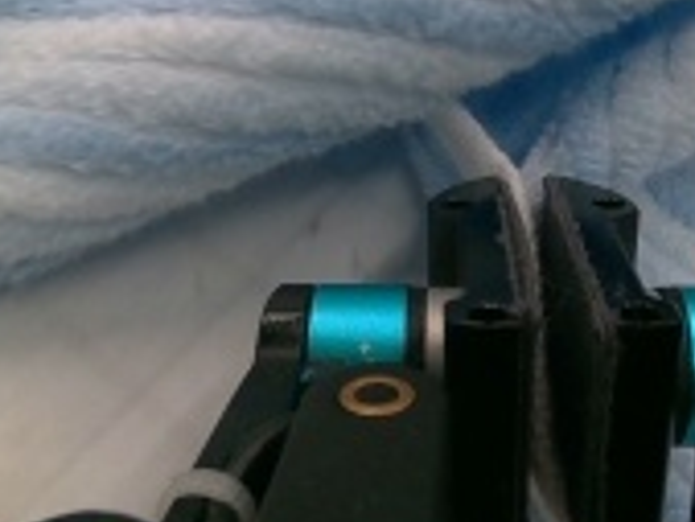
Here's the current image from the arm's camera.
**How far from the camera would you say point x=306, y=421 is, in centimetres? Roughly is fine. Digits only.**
7

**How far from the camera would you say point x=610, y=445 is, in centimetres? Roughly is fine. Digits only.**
8

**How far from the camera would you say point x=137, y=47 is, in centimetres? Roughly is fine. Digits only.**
10

